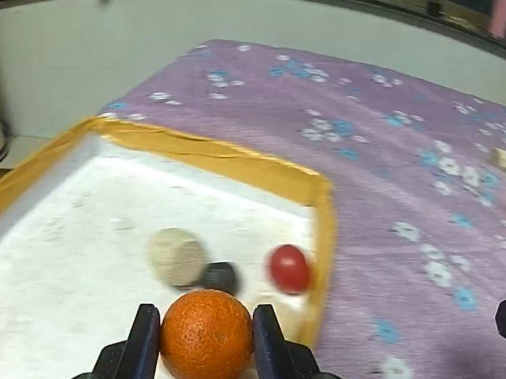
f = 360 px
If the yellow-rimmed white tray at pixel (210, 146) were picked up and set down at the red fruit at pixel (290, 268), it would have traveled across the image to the right.
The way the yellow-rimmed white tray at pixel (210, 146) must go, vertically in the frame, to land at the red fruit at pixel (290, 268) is down.
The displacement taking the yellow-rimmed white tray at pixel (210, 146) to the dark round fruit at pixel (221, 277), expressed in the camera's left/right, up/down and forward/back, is 6 millimeters to the right, 93 millimeters down and 74 millimeters back.
